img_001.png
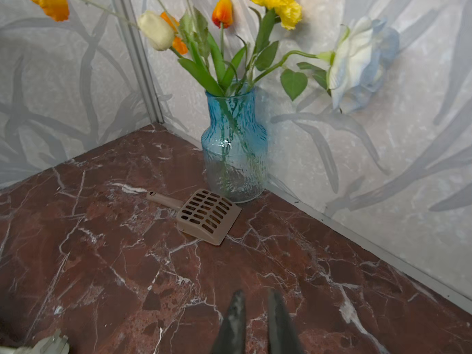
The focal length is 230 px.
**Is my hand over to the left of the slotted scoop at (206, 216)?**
no

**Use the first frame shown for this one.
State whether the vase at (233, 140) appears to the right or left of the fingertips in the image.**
left

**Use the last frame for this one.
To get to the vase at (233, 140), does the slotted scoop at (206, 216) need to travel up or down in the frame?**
up

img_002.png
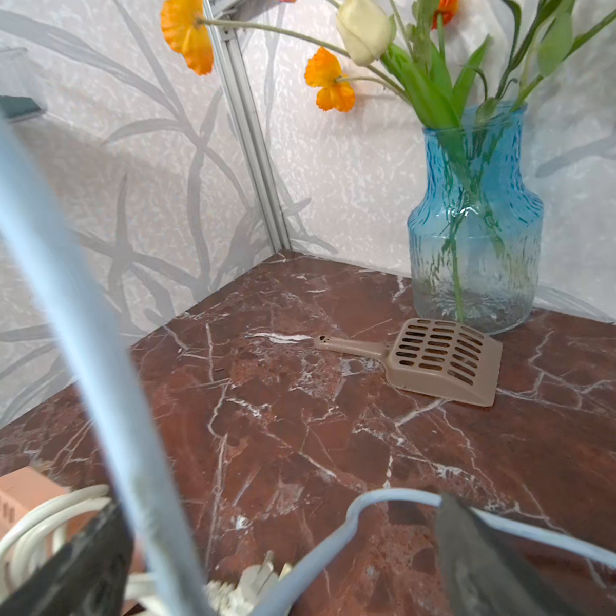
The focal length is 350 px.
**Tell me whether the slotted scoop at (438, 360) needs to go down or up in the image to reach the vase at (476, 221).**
up

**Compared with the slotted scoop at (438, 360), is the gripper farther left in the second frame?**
yes

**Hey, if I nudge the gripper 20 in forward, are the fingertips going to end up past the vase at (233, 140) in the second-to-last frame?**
yes

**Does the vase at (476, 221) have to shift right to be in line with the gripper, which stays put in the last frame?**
no

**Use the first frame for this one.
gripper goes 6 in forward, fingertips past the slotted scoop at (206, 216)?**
no

